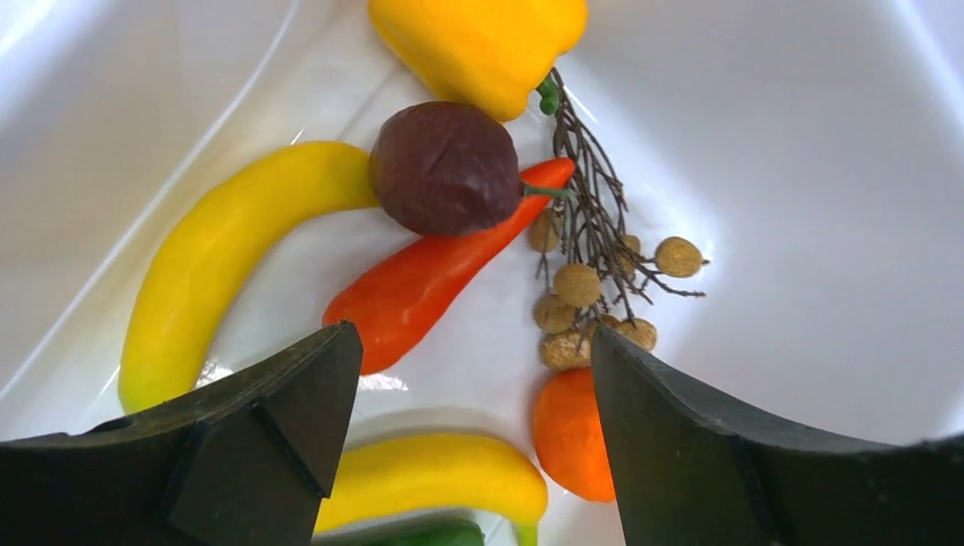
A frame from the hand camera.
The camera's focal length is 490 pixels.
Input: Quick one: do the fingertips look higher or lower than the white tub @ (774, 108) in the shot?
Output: Lower
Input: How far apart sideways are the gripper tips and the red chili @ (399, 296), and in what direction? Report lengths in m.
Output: Left: 0.036 meters
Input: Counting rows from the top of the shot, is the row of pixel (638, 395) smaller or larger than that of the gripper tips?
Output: Larger
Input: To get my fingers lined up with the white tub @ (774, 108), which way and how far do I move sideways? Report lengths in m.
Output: Right: 0.134 meters
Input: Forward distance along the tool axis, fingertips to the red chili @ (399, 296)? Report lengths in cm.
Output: 5.1 centimeters
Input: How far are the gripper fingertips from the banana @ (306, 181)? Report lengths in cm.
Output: 10.3 centimeters
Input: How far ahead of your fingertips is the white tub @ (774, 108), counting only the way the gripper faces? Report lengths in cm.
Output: 12.1 centimeters
